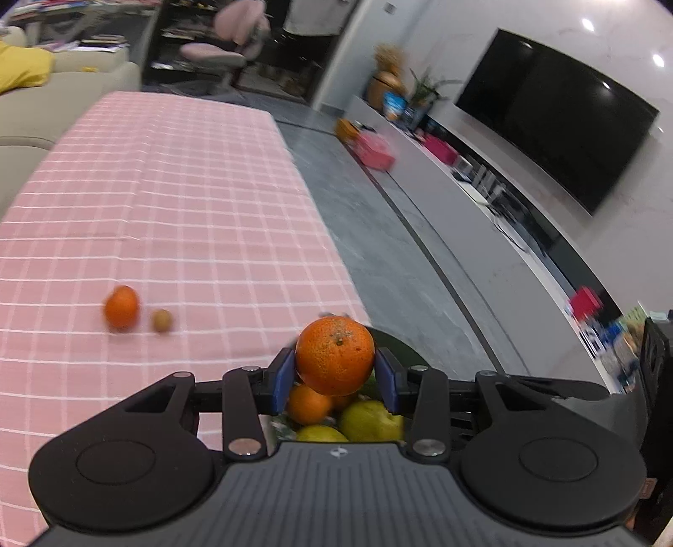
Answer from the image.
To correct an aim that landed on the small brown fruit at (162, 319) when the orange at (335, 348) was the target, which way in the image should it move, left or right?
right
Is the pink checked cloth at (181, 200) less or more of a hazard to an arm working on the right side of the view than to one on the left?
less
If the arm adds an item to the right end of the row formed by the small brown fruit at (162, 319) and the orange at (335, 348), which one does it go next to, the small brown fruit at (162, 319) or the orange at (335, 348)?
the orange
